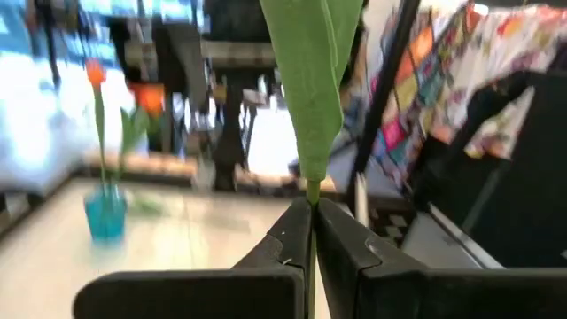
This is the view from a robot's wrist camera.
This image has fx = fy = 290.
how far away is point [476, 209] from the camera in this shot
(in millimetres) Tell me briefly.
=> Point [476, 209] has a depth from the camera of 2285 mm.
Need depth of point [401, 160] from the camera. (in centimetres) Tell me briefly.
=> The range from the camera to point [401, 160] is 312.1 cm.
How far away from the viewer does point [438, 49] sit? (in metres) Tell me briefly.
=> Point [438, 49] sits 2.765 m from the camera.
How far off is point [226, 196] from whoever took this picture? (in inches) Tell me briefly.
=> The camera sees point [226, 196] at a depth of 30.4 in.
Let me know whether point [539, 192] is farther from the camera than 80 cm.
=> yes
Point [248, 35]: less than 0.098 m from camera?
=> no
